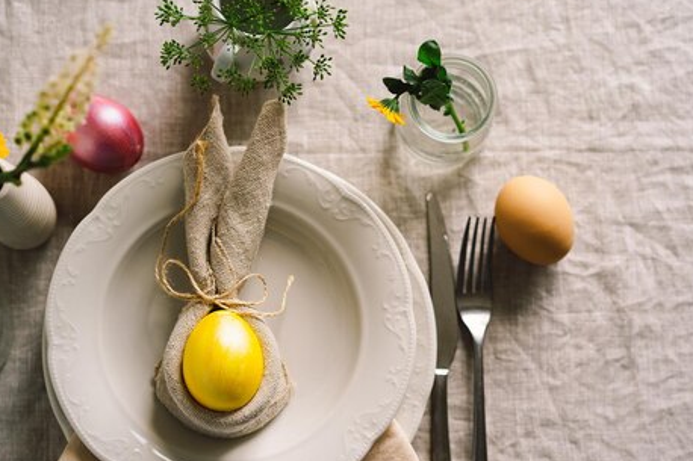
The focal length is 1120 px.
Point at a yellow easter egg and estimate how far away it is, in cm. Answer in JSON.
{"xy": [223, 361], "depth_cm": 60.8}
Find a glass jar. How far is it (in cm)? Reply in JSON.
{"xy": [444, 127], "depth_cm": 69.8}
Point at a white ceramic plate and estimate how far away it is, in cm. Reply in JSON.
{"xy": [422, 336], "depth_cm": 66.0}
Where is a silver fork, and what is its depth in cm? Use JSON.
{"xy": [477, 327], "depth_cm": 68.3}
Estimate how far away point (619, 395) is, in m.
0.697
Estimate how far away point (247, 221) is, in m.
0.646
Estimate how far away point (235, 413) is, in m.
0.623
